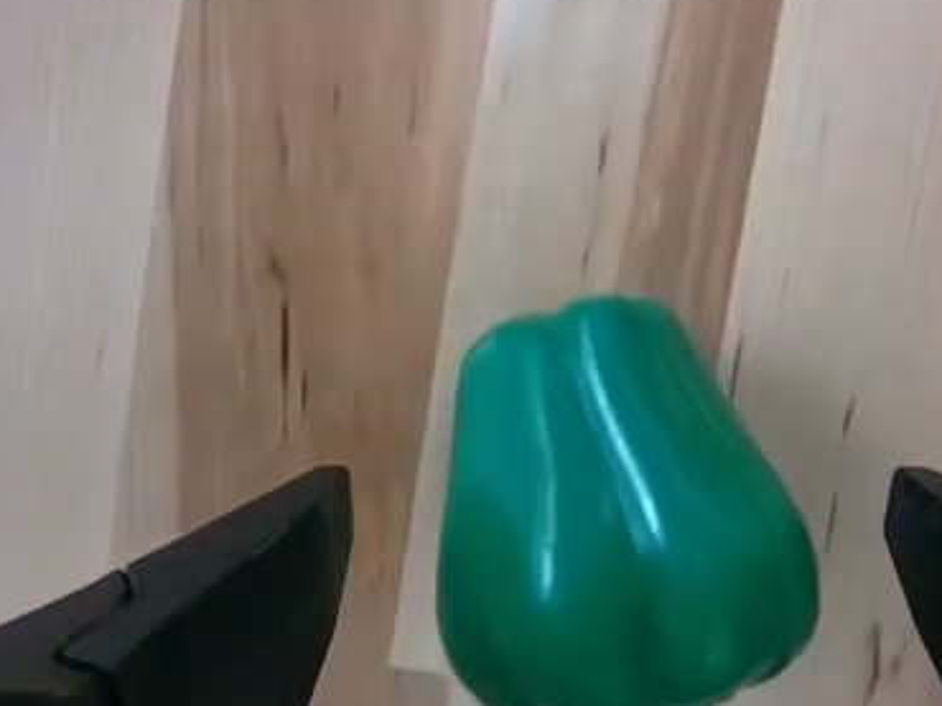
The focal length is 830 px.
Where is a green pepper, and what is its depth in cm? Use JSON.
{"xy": [627, 561], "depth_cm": 9.3}
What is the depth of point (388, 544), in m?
0.13
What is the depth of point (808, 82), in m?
0.13
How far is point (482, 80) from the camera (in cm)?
12.5
